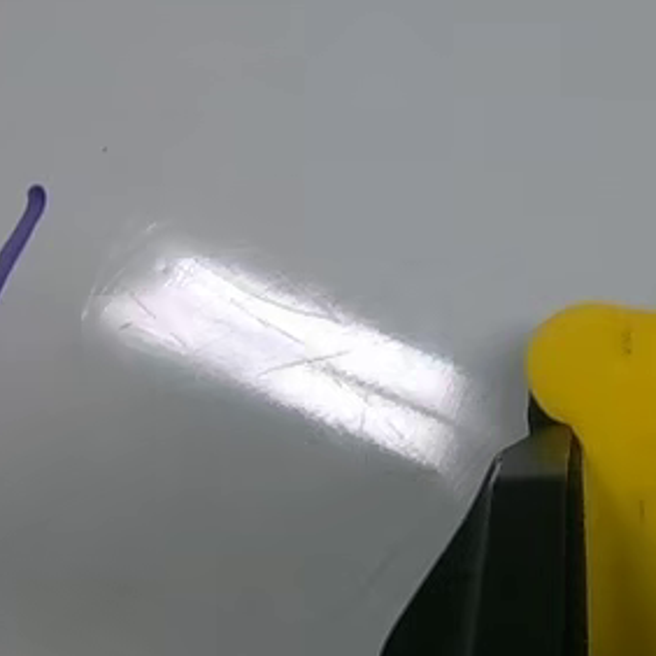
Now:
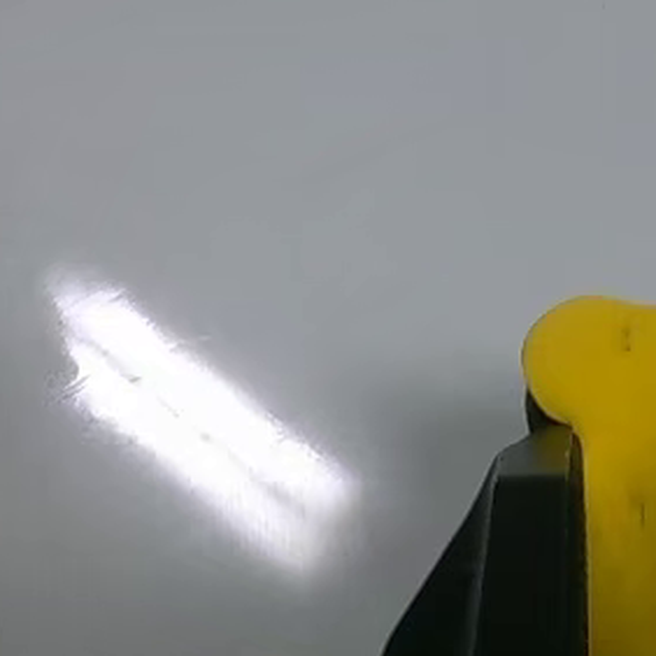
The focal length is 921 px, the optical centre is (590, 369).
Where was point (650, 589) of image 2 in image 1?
moved
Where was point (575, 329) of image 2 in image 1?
moved
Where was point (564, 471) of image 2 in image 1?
on the gripper
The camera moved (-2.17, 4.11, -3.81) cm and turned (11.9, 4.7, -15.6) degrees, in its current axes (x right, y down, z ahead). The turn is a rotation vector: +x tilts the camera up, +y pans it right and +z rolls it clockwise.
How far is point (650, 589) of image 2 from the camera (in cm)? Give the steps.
Match in image 1: it moved, so can't triangulate
Estimated depth ≈ 9.2 cm
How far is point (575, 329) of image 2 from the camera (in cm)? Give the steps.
Match in image 1: it moved, so can't triangulate
Estimated depth ≈ 10.4 cm
